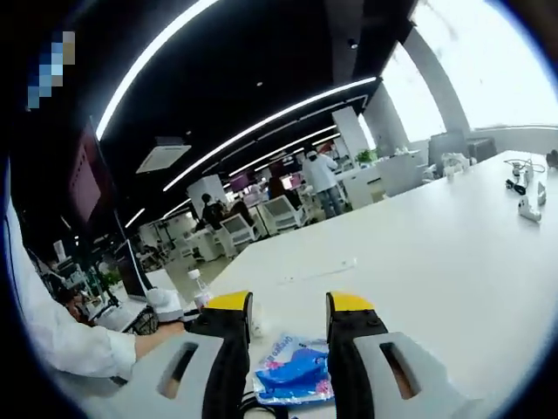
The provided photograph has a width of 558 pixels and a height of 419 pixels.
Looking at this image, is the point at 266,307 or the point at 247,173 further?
the point at 247,173

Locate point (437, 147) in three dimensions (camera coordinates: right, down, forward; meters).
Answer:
(1.829, -0.790, 1.580)

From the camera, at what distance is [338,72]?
115.02 inches

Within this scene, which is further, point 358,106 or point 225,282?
point 358,106

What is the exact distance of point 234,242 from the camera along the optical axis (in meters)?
3.286

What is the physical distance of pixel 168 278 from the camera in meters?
1.802

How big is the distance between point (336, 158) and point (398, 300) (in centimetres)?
550.4

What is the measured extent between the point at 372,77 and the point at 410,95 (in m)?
1.074

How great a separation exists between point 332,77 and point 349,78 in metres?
0.538

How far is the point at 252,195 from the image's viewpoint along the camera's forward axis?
395.0 cm

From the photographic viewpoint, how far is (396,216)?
0.737 metres

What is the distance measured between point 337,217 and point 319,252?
41.1cm

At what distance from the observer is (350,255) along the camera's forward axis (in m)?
0.626

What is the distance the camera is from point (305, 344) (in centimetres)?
31.8

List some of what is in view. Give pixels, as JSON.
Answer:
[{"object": "small bottle", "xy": [200, 292]}]

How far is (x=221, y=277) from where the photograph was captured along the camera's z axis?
0.923 m

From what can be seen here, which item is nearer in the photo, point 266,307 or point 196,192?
point 266,307

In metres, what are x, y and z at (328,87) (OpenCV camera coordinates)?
(0.955, -2.894, 3.506)
